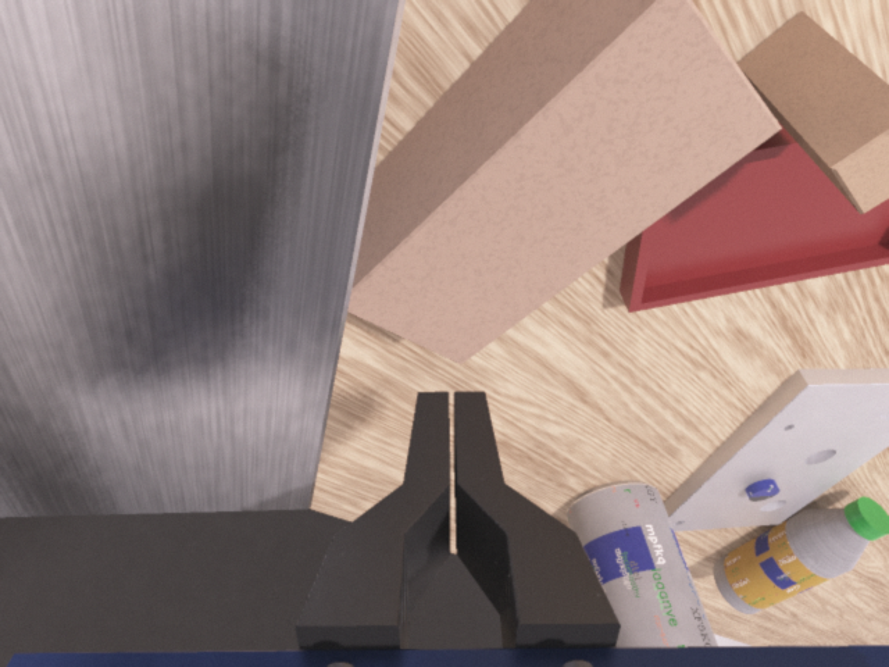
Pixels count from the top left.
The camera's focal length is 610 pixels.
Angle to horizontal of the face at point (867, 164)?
0 degrees
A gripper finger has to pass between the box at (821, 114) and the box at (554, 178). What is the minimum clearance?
10 mm
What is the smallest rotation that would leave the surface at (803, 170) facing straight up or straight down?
0 degrees
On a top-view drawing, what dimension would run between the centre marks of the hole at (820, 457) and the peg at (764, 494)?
44 mm
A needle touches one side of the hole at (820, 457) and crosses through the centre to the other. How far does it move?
20 mm
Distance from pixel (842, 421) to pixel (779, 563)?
198 mm
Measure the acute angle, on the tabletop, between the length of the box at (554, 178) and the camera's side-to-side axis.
47 degrees
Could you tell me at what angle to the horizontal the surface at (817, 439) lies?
0 degrees
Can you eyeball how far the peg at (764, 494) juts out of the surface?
7 mm
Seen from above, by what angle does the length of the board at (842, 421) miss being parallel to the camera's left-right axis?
80 degrees
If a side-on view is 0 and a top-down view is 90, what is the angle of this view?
39 degrees
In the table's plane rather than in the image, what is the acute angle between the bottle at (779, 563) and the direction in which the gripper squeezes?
69 degrees
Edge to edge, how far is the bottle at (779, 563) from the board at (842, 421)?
12 mm
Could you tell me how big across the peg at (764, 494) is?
21 mm
